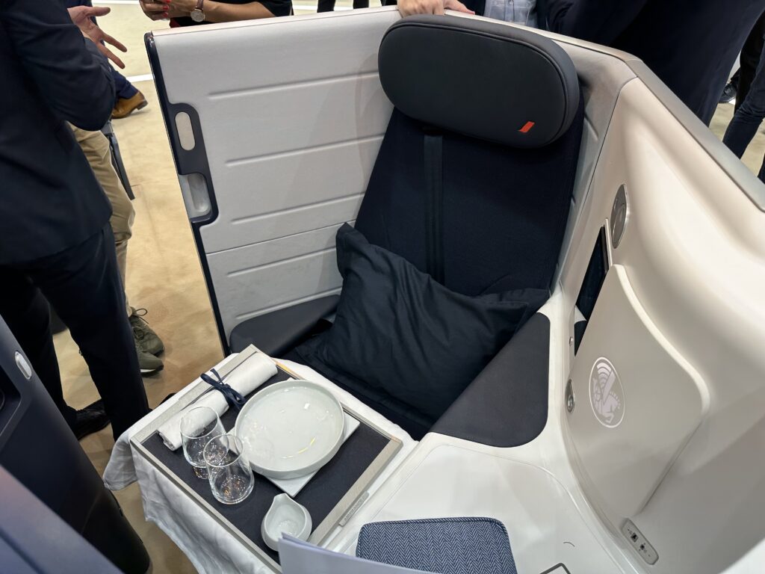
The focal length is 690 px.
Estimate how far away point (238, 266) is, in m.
1.722
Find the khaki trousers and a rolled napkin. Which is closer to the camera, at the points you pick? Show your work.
Khaki trousers: at (113, 192), depth ≈ 212.1 cm
Rolled napkin: at (217, 400), depth ≈ 130.0 cm
Comparison: 130.0 < 212.1
Answer: rolled napkin
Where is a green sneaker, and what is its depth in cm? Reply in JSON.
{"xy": [145, 332], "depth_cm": 234.2}
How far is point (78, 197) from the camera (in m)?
1.484
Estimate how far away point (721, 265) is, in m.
0.894
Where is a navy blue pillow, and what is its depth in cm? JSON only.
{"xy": [409, 329], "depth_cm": 159.0}
